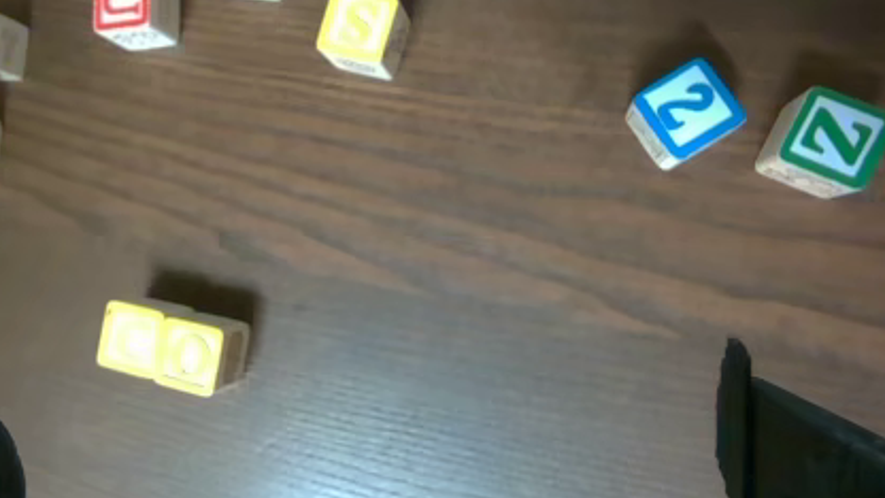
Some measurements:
[INFO] wrist image vertical delta from the gripper axis to the yellow block seen at (362,9): Up by 26 millimeters.
[INFO] the yellow block seen at (362,9) sideways correction: Right by 4 millimeters.
[INFO] end effector approach offset of the yellow block seen at (362,9): 231 millimeters.
